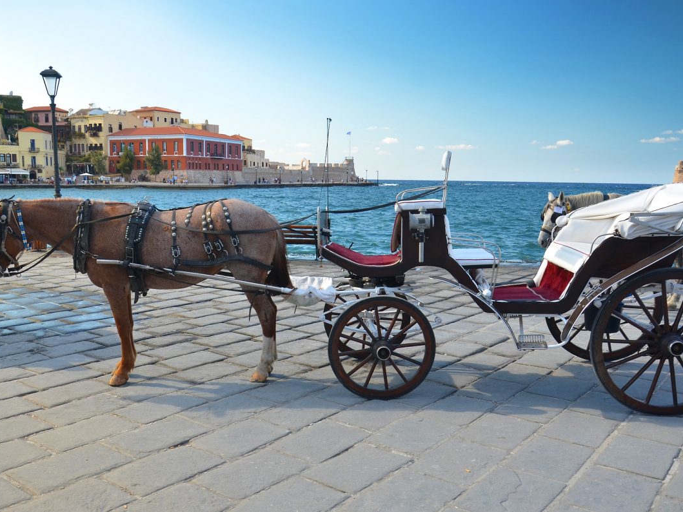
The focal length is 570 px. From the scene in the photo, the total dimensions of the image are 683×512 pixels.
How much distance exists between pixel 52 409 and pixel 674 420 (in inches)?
149

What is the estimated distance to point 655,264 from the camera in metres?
3.71

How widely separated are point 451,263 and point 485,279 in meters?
0.45

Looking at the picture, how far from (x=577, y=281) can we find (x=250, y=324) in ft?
10.9

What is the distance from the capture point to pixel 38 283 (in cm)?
811

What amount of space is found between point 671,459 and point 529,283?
1843mm

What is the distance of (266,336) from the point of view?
13.7 ft

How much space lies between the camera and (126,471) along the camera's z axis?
2.81 metres

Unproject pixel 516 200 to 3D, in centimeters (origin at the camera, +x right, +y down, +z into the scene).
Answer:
(2115, -667, 6860)

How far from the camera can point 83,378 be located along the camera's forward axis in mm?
4200

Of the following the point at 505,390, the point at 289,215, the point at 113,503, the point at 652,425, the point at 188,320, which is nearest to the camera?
the point at 113,503

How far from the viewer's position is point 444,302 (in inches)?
274

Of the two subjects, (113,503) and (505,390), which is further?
(505,390)

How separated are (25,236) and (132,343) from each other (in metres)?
1.11

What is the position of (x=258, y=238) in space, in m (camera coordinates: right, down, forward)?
(-0.60, -0.12, 4.14)

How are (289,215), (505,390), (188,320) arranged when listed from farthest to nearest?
(289,215) → (188,320) → (505,390)

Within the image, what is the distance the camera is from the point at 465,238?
4.19 m

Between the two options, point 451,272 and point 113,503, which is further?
point 451,272

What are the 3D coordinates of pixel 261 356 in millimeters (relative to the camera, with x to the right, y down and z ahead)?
(-576, 728, 4143)

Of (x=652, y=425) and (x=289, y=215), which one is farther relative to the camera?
(x=289, y=215)

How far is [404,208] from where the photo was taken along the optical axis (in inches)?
146

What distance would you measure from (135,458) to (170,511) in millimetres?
588

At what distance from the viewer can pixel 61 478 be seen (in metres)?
2.75
